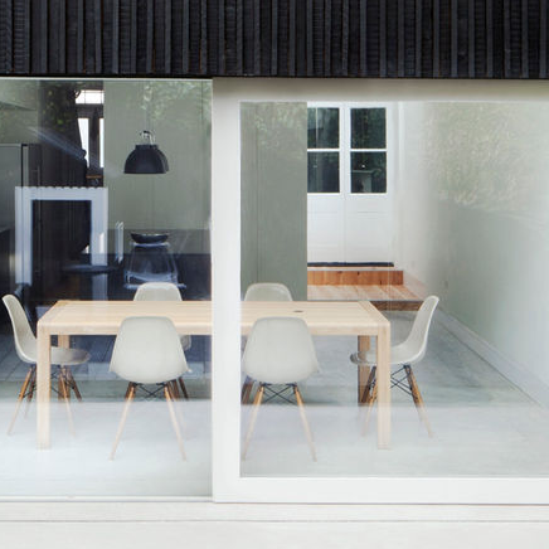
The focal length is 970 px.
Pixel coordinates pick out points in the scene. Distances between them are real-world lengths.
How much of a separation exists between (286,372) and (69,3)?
2.23 m

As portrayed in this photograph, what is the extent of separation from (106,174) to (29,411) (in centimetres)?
134

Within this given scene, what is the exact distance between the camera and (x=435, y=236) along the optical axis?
18.0 feet

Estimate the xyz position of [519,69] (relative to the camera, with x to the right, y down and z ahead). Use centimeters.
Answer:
(120, -102, 496)

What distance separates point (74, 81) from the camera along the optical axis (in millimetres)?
4818

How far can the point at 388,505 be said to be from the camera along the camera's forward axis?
535cm

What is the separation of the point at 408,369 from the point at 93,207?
1890 millimetres

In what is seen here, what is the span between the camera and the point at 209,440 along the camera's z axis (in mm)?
5298

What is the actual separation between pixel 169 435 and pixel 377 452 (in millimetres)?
1084

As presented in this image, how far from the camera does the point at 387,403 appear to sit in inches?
214

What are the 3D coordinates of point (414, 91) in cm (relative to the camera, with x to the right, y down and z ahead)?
(71, -95, 509)

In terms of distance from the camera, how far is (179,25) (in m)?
4.70

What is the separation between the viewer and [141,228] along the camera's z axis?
16.8ft

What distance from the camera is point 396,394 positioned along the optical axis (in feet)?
17.9

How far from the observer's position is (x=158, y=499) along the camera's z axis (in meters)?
5.18

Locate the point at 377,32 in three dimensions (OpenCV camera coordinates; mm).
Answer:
(507, -1203, 4837)

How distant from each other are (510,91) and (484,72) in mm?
315

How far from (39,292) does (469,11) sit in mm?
2642
